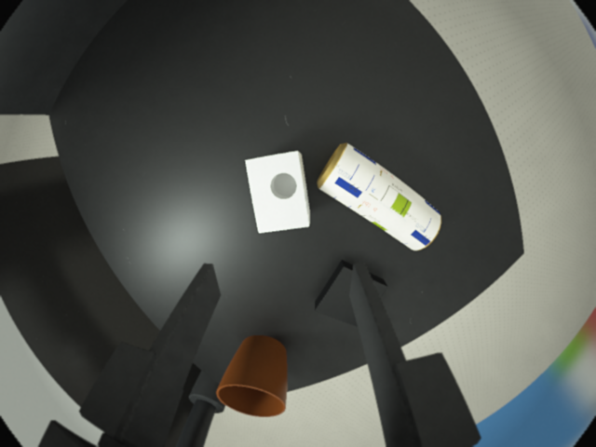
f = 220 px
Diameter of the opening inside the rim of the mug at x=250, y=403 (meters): 0.09 m
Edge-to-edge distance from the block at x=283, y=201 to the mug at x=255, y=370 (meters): 0.18 m
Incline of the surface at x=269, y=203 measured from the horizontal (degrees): 0 deg
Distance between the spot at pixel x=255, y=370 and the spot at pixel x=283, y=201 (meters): 0.21 m
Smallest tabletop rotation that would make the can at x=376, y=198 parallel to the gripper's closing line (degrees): 32 deg
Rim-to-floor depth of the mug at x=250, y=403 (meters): 0.10 m
